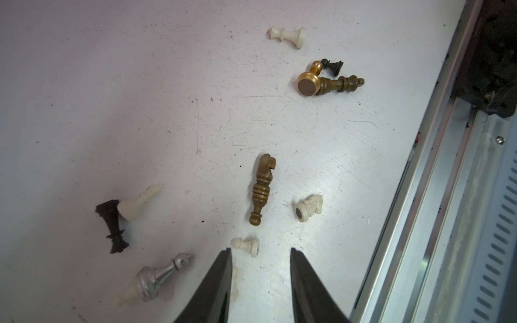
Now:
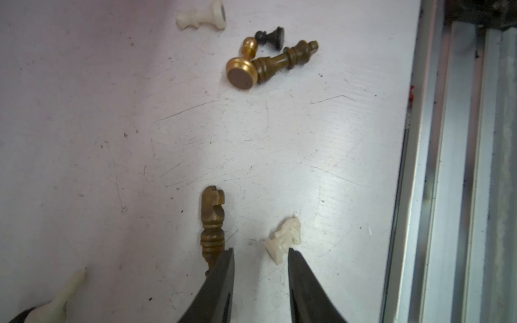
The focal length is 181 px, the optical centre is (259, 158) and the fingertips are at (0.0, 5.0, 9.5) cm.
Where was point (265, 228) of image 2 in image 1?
[296, 197]
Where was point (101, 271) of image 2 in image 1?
[171, 190]
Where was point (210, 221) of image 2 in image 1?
[264, 177]
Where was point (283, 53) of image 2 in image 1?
[339, 79]
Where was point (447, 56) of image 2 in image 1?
[447, 119]
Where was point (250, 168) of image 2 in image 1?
[295, 152]
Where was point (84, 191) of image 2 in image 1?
[172, 129]
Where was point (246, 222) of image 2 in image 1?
[284, 188]
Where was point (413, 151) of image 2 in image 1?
[410, 176]
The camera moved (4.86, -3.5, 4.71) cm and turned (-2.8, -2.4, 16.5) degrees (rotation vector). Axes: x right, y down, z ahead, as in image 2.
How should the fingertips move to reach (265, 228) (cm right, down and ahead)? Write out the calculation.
Match in image 1: (296, 197)
Lens distortion: small
Without the rotation = (296, 197) rotated by (2.8, 2.4, -16.5) degrees = (312, 175)
Shift in y = 175 - 228 = -53 px
Pixels from centre = 175 - 158 = 17 px
Depth = (focal length × move down - pixels from centre × move ahead) / shift = (181 × (-3.5) - 17 × 4.71) / (-53) = (-633.5 - 80.07) / (-53) = -713.57 / (-53) = 13.5 cm
Right of the camera ≈ 0.5 cm
Down from the camera ≈ 4.9 cm
Offset = (right, down, depth) - fingertips = (0.5, 4.9, 13.5) - (0.0, 5.0, 9.5) = (0.5, -0.1, 4.0) cm
Between the fingers? no
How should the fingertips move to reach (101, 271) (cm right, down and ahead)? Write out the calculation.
Match in image 1: (171, 190)
Lens distortion: small
Without the rotation = (171, 190) rotated by (2.8, 2.4, -16.5) degrees = (192, 202)
Shift in x = 192 - 101 = 91 px
Pixels from centre = 192 - 259 = -67 px
Depth = (focal length × move right - pixels from centre × move ahead) / shift = (181 × 4.86 - (-67) × 4.71) / 91 = (879.66 - (-315.57)) / 91 = 1195.23 / 91 = 13.1 cm
Right of the camera ≈ -11.5 cm
Down from the camera ≈ 7.7 cm
Offset = (right, down, depth) - fingertips = (-11.5, 7.7, 13.1) - (0.0, 5.0, 9.5) = (-11.5, 2.7, 3.6) cm
Between the fingers? no
